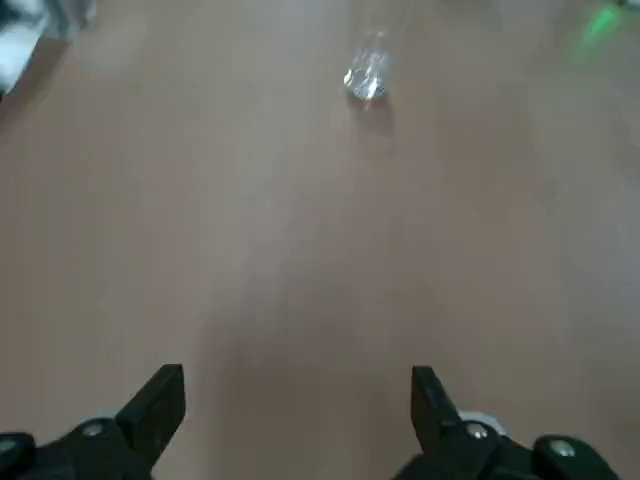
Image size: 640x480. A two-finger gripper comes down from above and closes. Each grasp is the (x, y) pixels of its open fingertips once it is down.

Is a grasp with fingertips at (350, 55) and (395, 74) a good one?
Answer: Yes

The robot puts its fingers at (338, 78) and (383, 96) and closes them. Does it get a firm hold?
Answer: No

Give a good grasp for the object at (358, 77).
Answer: [[350, 56], [395, 73]]

